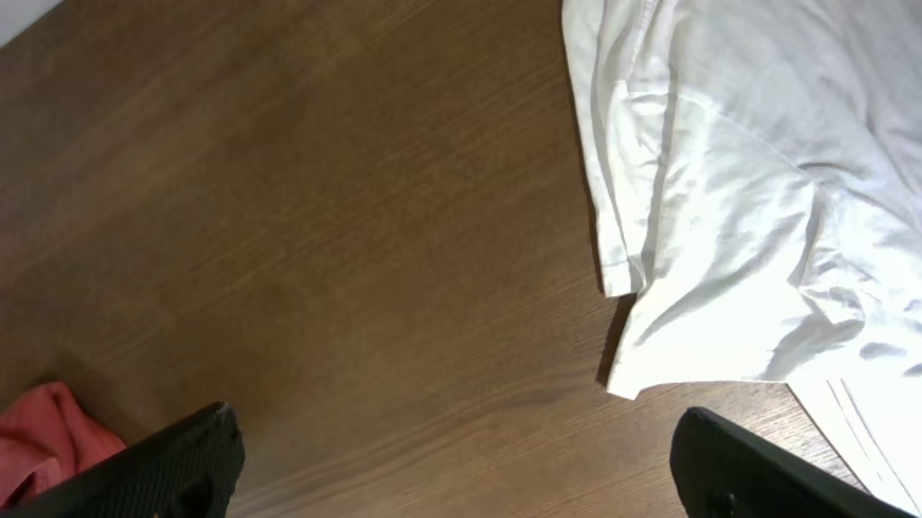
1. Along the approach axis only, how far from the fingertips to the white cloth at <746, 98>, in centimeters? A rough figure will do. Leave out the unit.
23
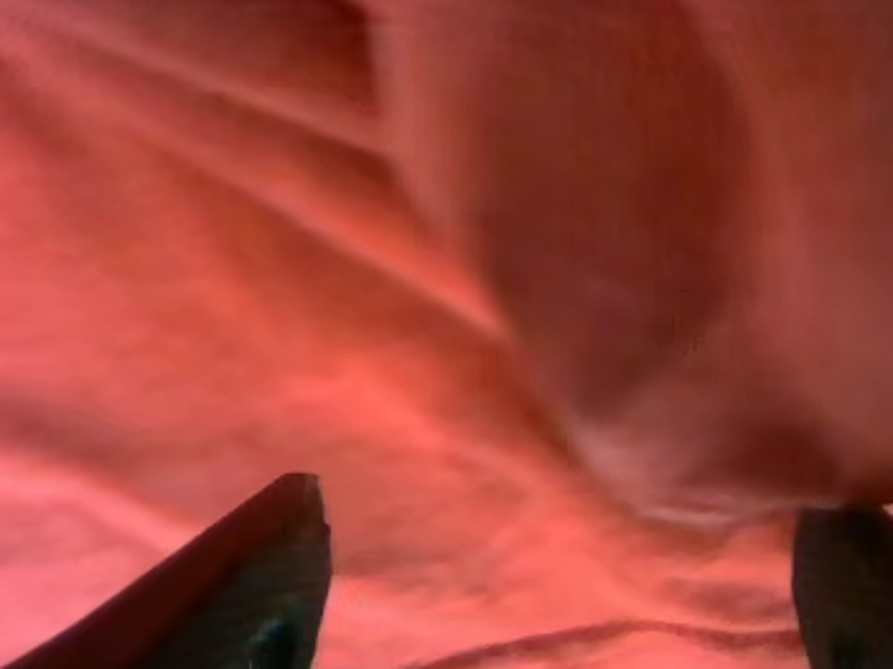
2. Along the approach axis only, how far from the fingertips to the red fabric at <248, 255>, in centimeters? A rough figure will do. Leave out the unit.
2
